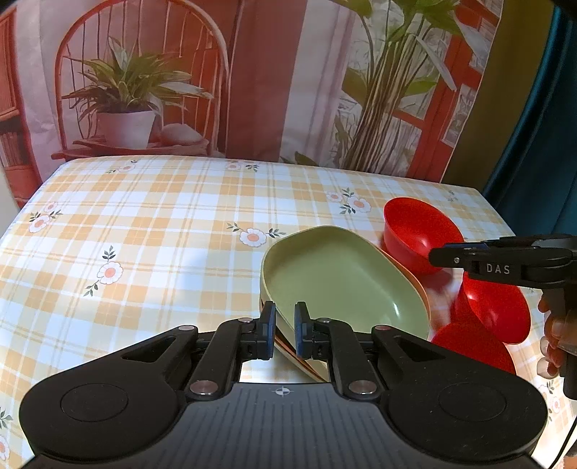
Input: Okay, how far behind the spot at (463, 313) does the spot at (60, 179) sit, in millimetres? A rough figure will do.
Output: 122
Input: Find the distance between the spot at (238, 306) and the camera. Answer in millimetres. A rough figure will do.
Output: 254
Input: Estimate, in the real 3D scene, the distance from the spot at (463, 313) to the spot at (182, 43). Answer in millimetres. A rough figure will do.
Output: 589
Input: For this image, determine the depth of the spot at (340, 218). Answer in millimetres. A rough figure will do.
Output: 375
